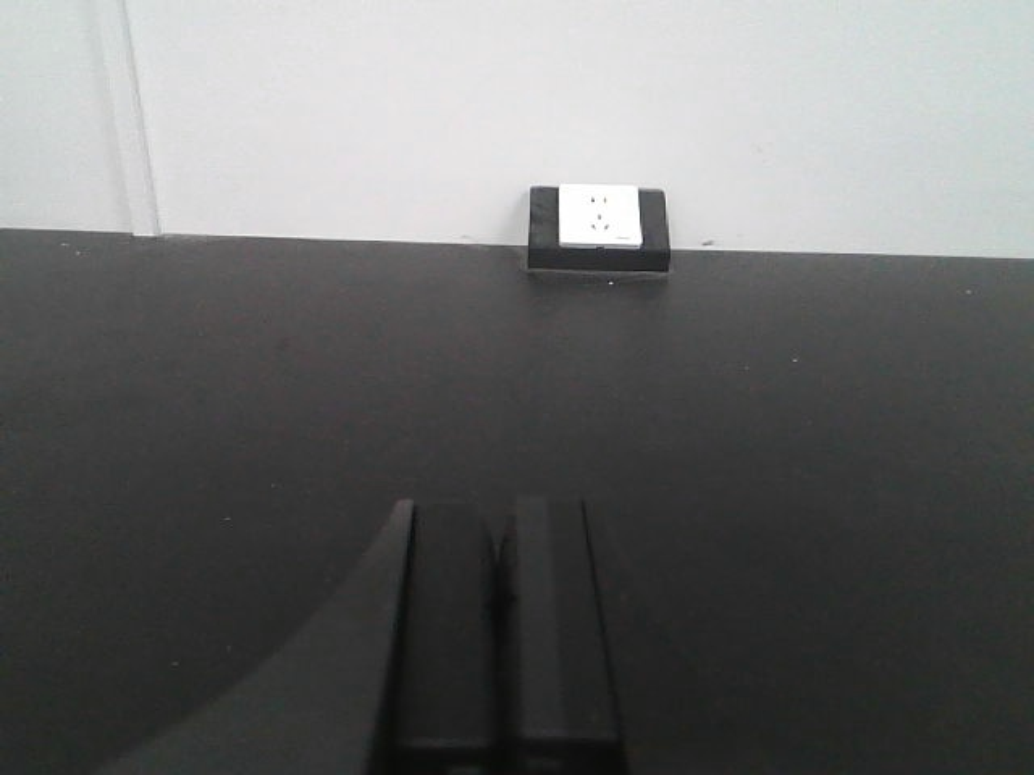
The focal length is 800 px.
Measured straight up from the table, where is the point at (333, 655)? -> 188 millimetres
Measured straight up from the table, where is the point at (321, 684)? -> 189 millimetres
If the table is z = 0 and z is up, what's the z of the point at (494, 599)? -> 184 millimetres
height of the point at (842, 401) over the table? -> 0 millimetres
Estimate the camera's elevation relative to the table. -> 250 millimetres
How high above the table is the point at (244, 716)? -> 191 millimetres
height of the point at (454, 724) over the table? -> 185 millimetres
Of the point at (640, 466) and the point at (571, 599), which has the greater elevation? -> the point at (571, 599)
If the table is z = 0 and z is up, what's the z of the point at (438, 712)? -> 185 millimetres
